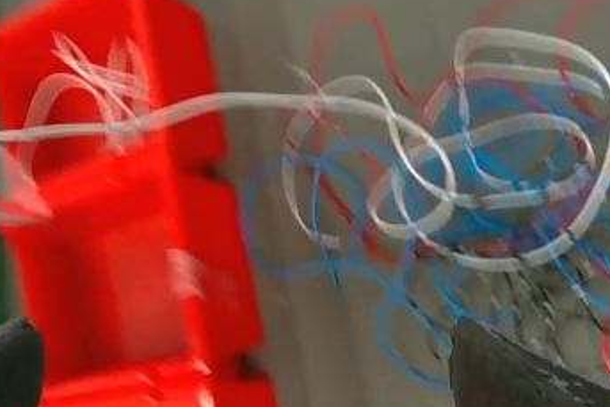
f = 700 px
Input: How far off is the red divided bin located at 107,7 from the hand's fingertips?
A. 34.2 cm
B. 21.8 cm
C. 84.4 cm
D. 53.7 cm
Output: A
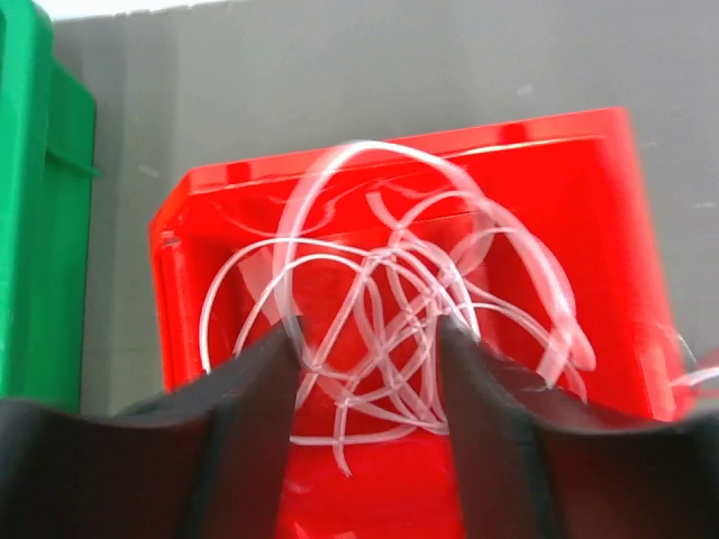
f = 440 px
Input: How far off is the red divided bin located at 563,173 from the hand's fingertips?
A. 4.5 cm
B. 8.5 cm
Output: B
